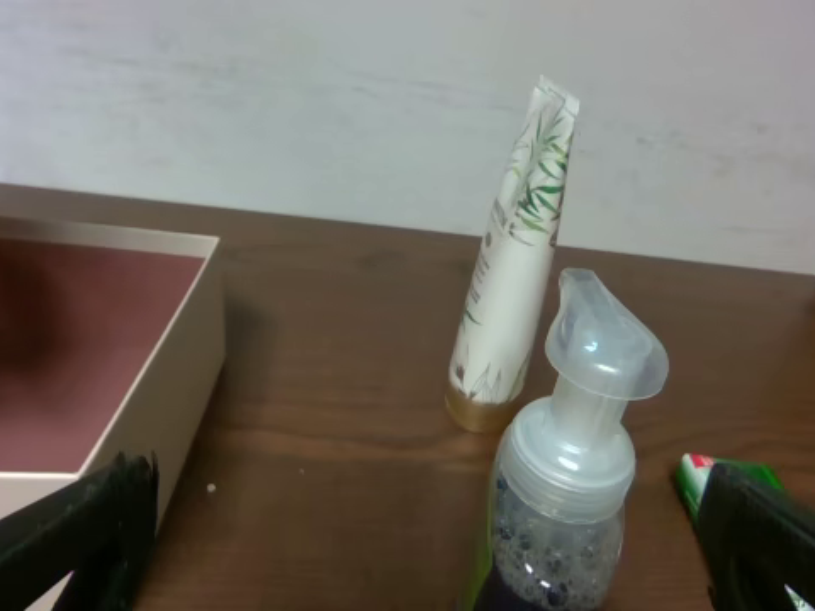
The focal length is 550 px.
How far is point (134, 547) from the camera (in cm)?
8.9
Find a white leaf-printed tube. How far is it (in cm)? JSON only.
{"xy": [493, 347], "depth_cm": 32.1}
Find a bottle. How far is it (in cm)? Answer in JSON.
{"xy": [564, 459], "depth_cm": 16.6}
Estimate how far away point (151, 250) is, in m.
0.334
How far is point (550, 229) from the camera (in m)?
0.279
